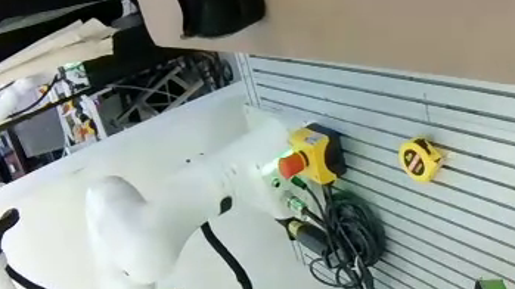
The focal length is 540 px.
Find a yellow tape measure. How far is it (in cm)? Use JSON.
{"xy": [421, 159], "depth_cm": 71.4}
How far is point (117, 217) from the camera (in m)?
0.860
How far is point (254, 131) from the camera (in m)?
1.021
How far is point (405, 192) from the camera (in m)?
0.811
